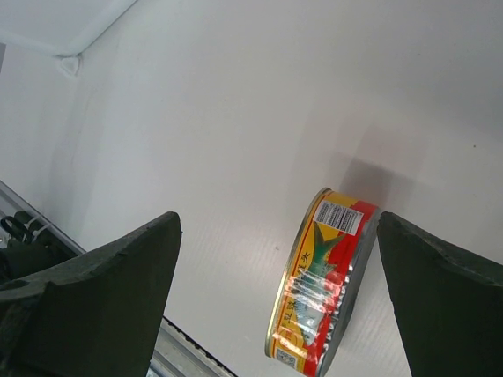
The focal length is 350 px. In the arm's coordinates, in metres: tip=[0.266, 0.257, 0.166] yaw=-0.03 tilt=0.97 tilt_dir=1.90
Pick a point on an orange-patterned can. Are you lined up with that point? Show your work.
Orange-patterned can: at (336, 237)
Where the gripper would land if it went straight down: (347, 201)
Offset right in the picture ≈ -0.004 m
Offset up in the picture ≈ -0.023 m
Picture right, in the arm's axes = (cos(yaw), sin(yaw)) = (cos(-0.03), sin(-0.03)) = (1.000, -0.030)
Picture up, in the arm's axes = (-sin(yaw), cos(yaw)) = (0.030, 1.000)
Move = offset right * picture right + offset up * picture up = -0.004 * (1.000, -0.030) + (-0.023) * (0.030, 1.000) = (-0.005, -0.023) m
Goal = tip + move = (0.266, 0.257) + (-0.005, -0.023) = (0.261, 0.234) m
Distance to move = sqrt((-0.005)^2 + (-0.023)^2) = 0.024 m
Lined up (within 0.02 m)? 0.024 >= 0.02, so no
